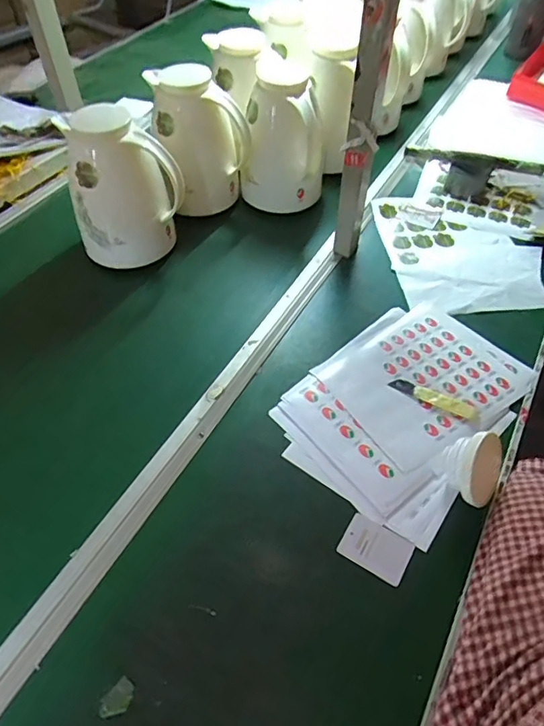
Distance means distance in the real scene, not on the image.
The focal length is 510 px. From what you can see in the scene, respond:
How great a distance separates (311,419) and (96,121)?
0.505 m

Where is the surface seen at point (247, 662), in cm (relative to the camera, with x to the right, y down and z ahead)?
(-2.3, 27.7, 46.9)

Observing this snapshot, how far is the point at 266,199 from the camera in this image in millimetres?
925

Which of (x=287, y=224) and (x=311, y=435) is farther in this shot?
(x=287, y=224)

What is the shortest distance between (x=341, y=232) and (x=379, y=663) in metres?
0.618

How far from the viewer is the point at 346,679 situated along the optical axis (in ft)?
1.524

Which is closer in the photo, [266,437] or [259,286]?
[266,437]

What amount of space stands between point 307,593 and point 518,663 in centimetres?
19.0

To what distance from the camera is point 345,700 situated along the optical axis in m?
0.456

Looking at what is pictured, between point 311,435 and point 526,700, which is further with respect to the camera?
point 311,435

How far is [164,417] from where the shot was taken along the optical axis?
3.363 feet

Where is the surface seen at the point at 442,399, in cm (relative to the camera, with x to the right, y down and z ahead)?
(22.0, 4.7, 65.4)

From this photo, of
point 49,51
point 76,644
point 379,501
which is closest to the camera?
point 76,644

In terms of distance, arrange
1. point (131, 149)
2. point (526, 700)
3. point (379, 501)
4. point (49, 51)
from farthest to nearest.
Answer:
point (49, 51), point (131, 149), point (379, 501), point (526, 700)

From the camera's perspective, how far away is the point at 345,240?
2.783ft

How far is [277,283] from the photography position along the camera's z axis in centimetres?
100.9

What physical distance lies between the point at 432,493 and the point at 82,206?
62.0 cm

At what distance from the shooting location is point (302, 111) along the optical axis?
784mm

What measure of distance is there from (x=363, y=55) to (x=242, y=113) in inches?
10.24

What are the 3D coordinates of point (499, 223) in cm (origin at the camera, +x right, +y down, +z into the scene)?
(42.5, -26.1, 94.8)

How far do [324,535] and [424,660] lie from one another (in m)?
0.145

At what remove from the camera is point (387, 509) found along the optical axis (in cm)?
56.4

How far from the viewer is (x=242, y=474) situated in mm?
592
